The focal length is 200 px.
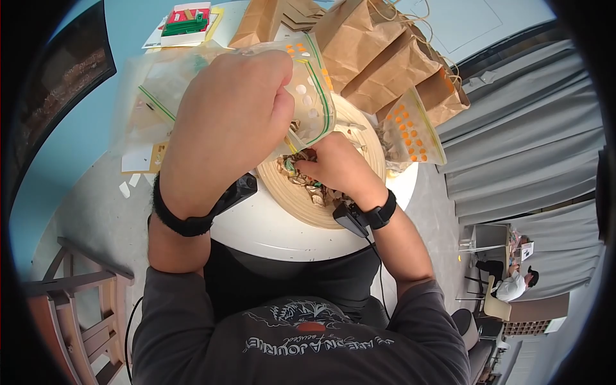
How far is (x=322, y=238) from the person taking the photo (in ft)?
1.215

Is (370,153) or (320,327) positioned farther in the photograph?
(370,153)

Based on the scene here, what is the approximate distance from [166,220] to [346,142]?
9.52 inches

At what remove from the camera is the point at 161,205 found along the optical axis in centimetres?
12.8

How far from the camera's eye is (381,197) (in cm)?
26.9

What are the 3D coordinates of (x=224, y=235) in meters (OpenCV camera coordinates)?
(-0.137, 0.065, 0.293)

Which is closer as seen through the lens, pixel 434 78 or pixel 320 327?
pixel 320 327

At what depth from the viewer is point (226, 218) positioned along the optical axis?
297 mm

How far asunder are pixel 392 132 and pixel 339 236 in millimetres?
275

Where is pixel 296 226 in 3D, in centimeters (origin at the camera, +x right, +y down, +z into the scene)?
(-2.4, 5.7, 35.2)

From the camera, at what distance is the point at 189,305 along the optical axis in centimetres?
18.5

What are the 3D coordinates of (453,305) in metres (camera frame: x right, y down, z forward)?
(1.755, 1.349, 1.649)

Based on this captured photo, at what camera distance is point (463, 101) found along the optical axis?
1.171 feet

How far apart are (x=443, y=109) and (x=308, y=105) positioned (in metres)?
0.348

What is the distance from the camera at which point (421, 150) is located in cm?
37.1

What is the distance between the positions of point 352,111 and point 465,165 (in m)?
1.869

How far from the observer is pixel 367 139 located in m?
0.430

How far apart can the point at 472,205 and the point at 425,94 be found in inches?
85.74

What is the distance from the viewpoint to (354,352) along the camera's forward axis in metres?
0.200

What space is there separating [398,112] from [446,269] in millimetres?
2087
